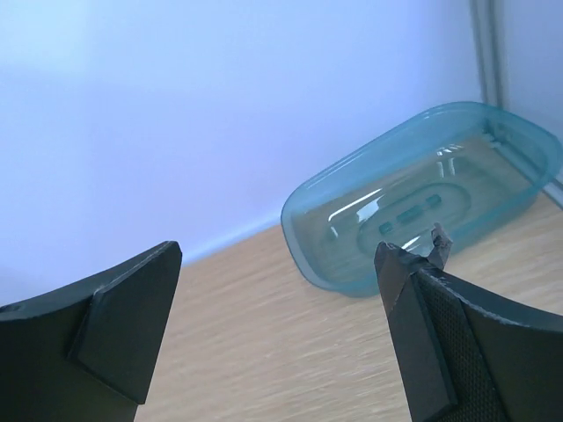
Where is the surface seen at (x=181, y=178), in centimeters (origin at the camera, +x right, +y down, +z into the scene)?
(-18.1, -5.7, 61.7)

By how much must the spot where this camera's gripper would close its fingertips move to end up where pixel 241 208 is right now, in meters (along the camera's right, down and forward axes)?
(-0.078, -0.022, 0.529)

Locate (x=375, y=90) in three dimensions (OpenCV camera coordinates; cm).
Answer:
(15.2, -19.9, 56.6)

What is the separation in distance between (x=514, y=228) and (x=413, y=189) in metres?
0.16

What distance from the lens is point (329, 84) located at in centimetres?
54.9

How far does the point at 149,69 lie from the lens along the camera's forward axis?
49.5 centimetres

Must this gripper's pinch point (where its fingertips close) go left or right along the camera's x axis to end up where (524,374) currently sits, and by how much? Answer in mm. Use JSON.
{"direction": "right", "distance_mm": 45}

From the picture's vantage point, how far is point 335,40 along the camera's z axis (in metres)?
0.51

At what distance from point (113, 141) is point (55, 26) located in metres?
0.17

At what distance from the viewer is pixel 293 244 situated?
0.55 metres

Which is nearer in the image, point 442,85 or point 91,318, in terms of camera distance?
point 91,318

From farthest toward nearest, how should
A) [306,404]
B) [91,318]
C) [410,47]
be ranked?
1. [410,47]
2. [306,404]
3. [91,318]

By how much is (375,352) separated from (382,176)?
31.2 cm

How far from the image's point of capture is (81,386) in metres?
0.08

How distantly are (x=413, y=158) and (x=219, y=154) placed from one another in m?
0.34

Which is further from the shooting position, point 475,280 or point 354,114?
point 354,114

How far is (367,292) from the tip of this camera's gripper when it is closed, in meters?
0.36

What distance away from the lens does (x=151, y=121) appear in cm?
54.5

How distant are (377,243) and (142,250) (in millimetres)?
476

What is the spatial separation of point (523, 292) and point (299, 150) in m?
0.39

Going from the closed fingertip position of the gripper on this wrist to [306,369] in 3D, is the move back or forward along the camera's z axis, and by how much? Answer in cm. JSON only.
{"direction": "forward", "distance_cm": 29.7}

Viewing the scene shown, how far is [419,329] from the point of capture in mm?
106

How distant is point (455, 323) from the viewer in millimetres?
84

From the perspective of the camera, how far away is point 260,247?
2.131 ft

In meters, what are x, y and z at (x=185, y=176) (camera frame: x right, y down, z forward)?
(-0.175, -0.061, 0.616)

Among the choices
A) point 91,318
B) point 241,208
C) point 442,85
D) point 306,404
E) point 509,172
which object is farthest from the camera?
point 241,208

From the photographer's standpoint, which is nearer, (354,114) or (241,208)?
(354,114)
